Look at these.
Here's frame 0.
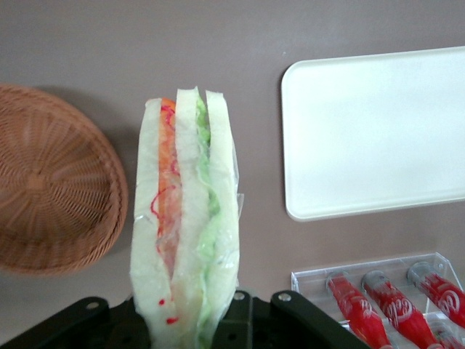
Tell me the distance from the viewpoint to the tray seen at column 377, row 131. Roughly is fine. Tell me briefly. 474 mm or so.
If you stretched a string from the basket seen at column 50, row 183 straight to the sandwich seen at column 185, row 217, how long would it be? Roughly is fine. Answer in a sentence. The distance is about 440 mm.
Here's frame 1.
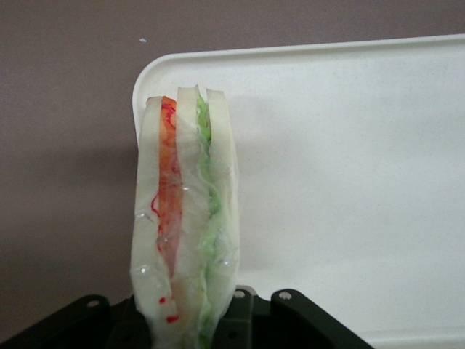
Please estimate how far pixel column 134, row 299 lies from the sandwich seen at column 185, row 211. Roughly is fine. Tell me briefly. ~36 mm
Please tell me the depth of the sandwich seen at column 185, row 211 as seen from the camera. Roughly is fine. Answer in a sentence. I'd estimate 106 mm.
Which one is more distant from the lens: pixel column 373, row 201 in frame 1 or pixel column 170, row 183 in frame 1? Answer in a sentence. Pixel column 373, row 201 in frame 1 is more distant.
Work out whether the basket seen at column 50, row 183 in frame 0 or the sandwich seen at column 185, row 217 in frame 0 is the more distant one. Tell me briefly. the basket
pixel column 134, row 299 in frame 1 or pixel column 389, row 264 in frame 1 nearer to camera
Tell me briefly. Pixel column 134, row 299 in frame 1.
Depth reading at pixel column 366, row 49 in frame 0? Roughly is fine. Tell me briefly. 440 mm.
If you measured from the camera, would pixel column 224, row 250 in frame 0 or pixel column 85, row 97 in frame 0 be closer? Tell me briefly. Closer: pixel column 224, row 250 in frame 0
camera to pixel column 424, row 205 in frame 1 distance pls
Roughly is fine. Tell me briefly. 235 mm or so.
